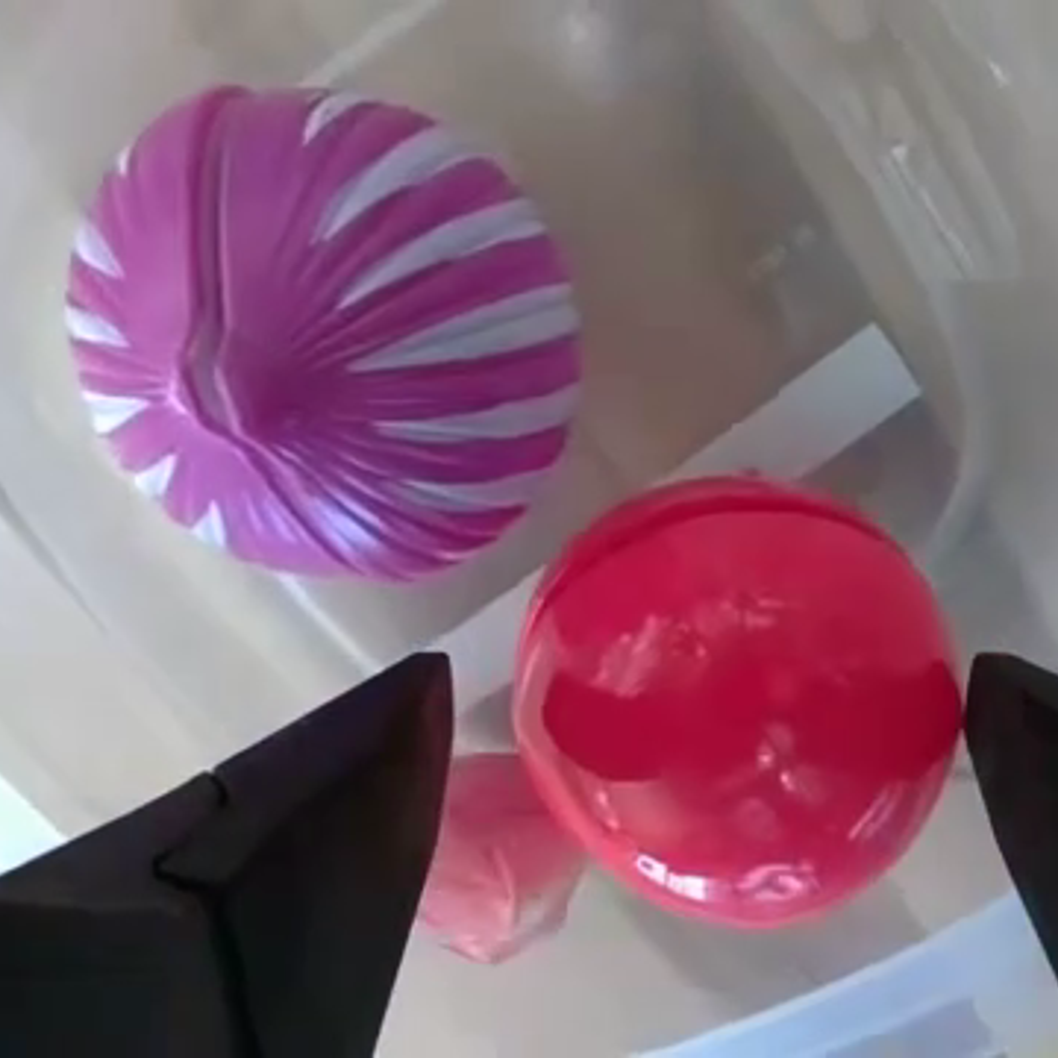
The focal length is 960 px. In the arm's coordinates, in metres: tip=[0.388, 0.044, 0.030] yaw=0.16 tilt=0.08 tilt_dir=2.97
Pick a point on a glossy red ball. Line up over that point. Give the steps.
Glossy red ball: at (742, 700)
Going straight down, the gripper lands at: (733, 704)
Offset right in the image ≈ 0.001 m
Offset up in the image ≈ 0.004 m
Image right, in the arm's axes = (cos(yaw), sin(yaw)) = (cos(0.16), sin(0.16)) = (0.987, 0.159)
Image up, in the arm's axes = (-sin(yaw), cos(yaw)) = (-0.159, 0.987)
Move = offset right * image right + offset up * image up = 0.001 * (0.987, 0.159) + 0.004 * (-0.159, 0.987) = (0.000, 0.004) m
Target = tip + move = (0.388, 0.044) + (0.000, 0.004) = (0.388, 0.048) m
Distance to move = sqrt(0.000^2 + 0.004^2) = 0.004 m
Lined up before the move (within 0.02 m)? 0.004 < 0.02, so yes
